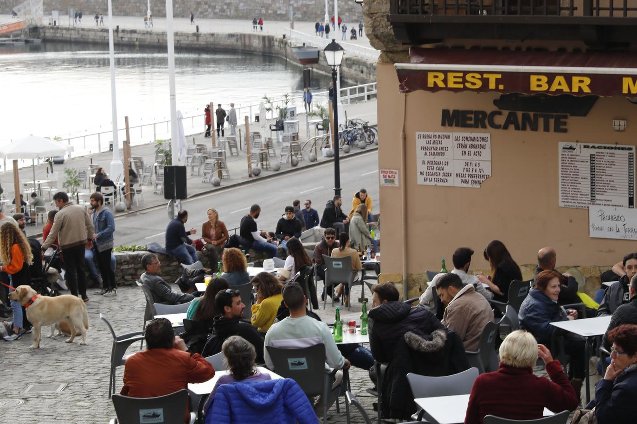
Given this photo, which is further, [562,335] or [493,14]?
[493,14]

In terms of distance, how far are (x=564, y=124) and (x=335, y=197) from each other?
8354 mm

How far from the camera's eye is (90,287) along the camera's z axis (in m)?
17.8

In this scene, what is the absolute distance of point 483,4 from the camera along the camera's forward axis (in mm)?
14416

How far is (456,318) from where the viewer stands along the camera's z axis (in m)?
9.66

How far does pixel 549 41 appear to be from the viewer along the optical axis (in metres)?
14.0

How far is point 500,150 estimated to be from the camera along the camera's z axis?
14.8 metres

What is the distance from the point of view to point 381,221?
15.8 m

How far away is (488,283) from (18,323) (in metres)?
6.14

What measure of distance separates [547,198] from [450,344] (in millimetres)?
6234

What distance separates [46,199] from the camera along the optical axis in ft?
101

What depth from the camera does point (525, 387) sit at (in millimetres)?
6881

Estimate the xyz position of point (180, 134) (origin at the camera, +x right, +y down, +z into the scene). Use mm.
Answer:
(-4267, -2404, 36060)

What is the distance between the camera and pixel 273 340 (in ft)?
29.9

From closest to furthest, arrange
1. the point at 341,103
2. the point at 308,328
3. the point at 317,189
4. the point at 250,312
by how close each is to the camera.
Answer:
the point at 308,328 → the point at 250,312 → the point at 317,189 → the point at 341,103

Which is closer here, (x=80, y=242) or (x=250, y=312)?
(x=250, y=312)

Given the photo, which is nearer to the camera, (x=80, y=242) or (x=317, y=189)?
(x=80, y=242)

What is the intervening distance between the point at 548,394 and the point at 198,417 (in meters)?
2.51

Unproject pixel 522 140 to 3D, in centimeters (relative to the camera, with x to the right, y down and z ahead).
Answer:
(259, -91, 1457)

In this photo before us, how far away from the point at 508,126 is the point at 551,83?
162 cm

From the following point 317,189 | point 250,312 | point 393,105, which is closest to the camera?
point 250,312

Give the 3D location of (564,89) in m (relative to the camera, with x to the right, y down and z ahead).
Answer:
(2.79, -1.39, 13.00)

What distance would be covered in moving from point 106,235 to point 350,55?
55.9m
